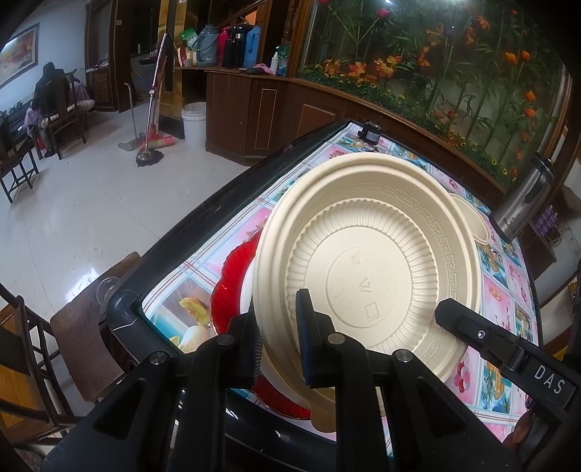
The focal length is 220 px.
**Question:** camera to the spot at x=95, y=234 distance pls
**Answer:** About 106.0 centimeters from the camera.

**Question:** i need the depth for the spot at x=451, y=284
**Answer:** Roughly 12.1 centimeters.

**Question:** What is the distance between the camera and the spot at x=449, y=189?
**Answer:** Close to 51.3 centimeters.

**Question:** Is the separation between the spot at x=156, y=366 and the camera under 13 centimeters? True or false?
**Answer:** True

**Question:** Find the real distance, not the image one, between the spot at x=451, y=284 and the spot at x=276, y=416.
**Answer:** Roughly 18.0 centimeters.

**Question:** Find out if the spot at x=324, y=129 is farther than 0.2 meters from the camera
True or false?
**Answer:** True

